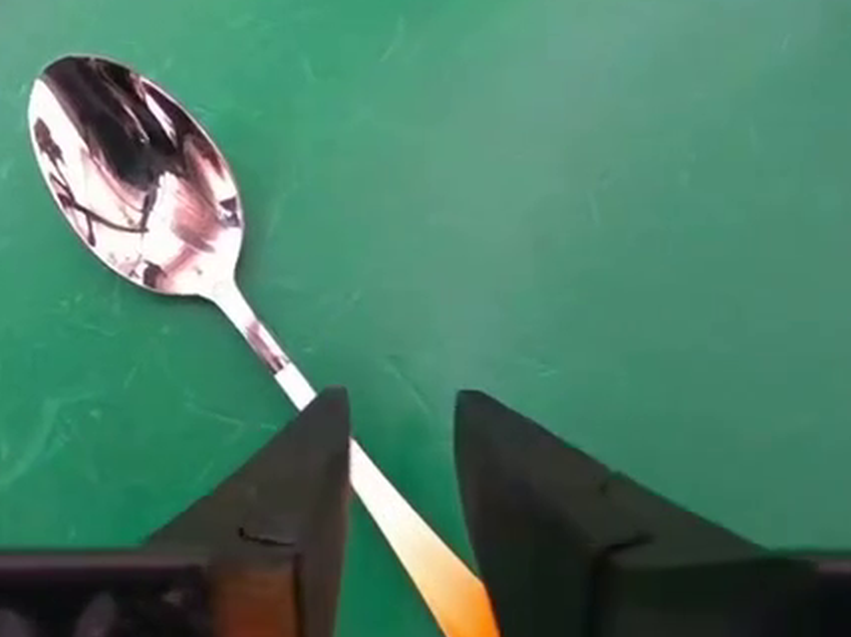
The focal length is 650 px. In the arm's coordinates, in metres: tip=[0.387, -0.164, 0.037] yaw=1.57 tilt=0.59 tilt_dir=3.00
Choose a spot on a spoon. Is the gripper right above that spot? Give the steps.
Spoon: pixel (134, 166)
Where the gripper would land: (380, 423)
Gap right in the picture ≈ -0.053 m
Gap up in the picture ≈ 0.050 m
Picture right, in the arm's axes = (cos(yaw), sin(yaw)) = (cos(1.57), sin(1.57)) = (0.001, 1.000)
Picture up, in the arm's axes = (-sin(yaw), cos(yaw)) = (-1.000, 0.001)
Move = gap right × picture right + gap up × picture up = -0.053 × (0.001, 1.000) + 0.050 × (-1.000, 0.001) = (-0.050, -0.053) m
Target = tip + move = (0.387, -0.164) + (-0.050, -0.053) = (0.337, -0.217) m
Distance to move = √((-0.050)² + (-0.053)²) = 0.073 m
Lined up (within 0.02 m)? 0.073 ≥ 0.02, so no
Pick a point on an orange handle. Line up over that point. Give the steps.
Orange handle: pixel (399, 534)
Where the gripper would land: (380, 423)
Gap right in the picture ≈ 0.002 m
Gap up in the picture ≈ -0.022 m
Picture right, in the arm's axes = (cos(yaw), sin(yaw)) = (cos(1.57), sin(1.57)) = (0.001, 1.000)
Picture up, in the arm's axes = (-sin(yaw), cos(yaw)) = (-1.000, 0.001)
Move = gap right × picture right + gap up × picture up = 0.002 × (0.001, 1.000) + (-0.022) × (-1.000, 0.001) = (0.022, 0.002) m
Target = tip + move = (0.387, -0.164) + (0.022, 0.002) = (0.409, -0.162) m
Distance to move = √(0.022² + 0.002²) = 0.022 m
Lined up before the move (within 0.02 m)? 0.022 ≥ 0.02, so no
